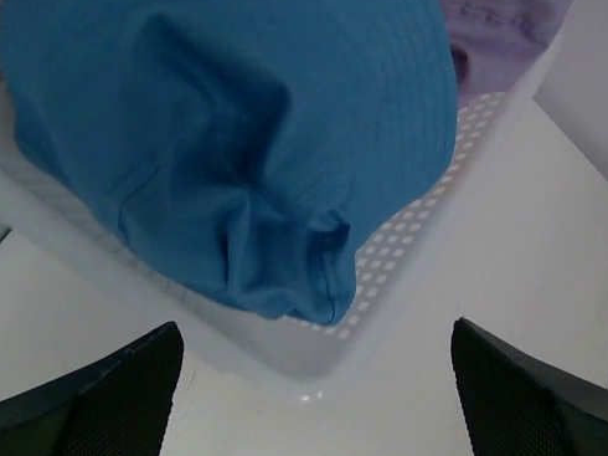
> With a gradient filter shading the upper part of the frame, which of the floppy blue fabric bucket hat at 230,134 or the lavender-purple hat at 503,22 receives heavier shading?
the lavender-purple hat
> To switch this shot from landscape to portrait, suppose you rotate it a quarter turn to the right, clockwise. Would the floppy blue fabric bucket hat at 230,134 then sit below or above the lavender-purple hat at 503,22?
above
> Scanning the photo from the right edge inward, does the lavender-purple hat at 503,22 show up later than the floppy blue fabric bucket hat at 230,134?
no
